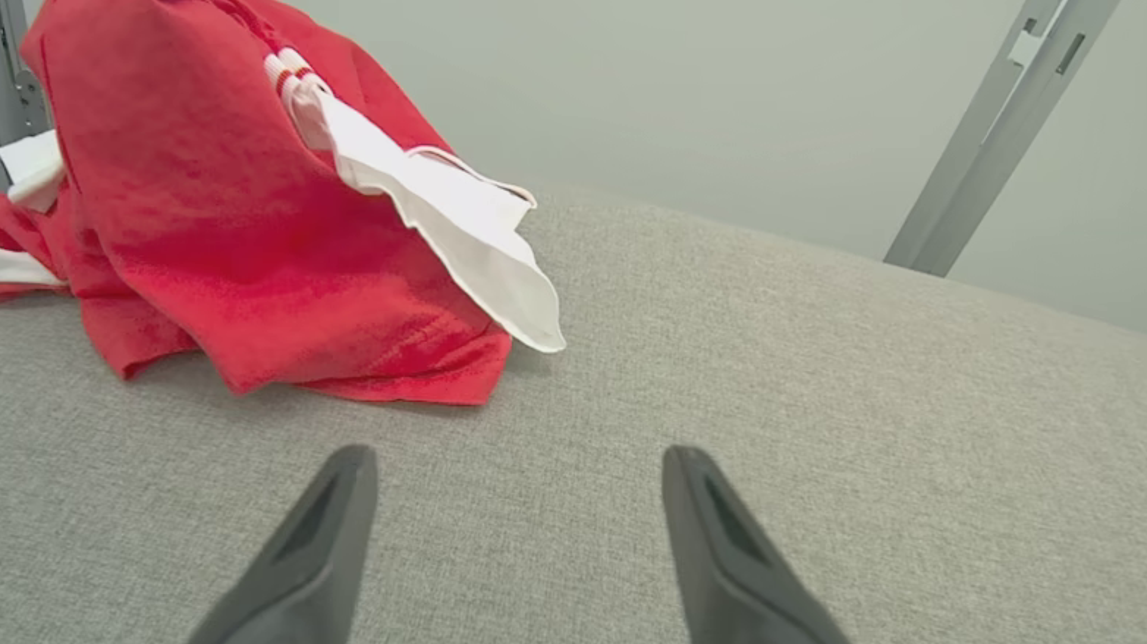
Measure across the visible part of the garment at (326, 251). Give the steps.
True size ≈ 16.7 cm
Endpoints: (53, 115), (509, 343)
Size in pixels = √((509 − 53)² + (343 − 115)²) = 510 px
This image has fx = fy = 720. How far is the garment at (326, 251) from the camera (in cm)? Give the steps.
Depth = focal length × true size / size in pixels = 720 × 16.7 / 510 = 23.6 cm
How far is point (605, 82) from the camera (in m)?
0.706
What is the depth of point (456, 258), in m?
0.256
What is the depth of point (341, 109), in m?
0.247
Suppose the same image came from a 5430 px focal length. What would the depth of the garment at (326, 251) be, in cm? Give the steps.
Depth = focal length × true size / size in pixels = 5430 × 16.7 / 510 = 177.8 cm
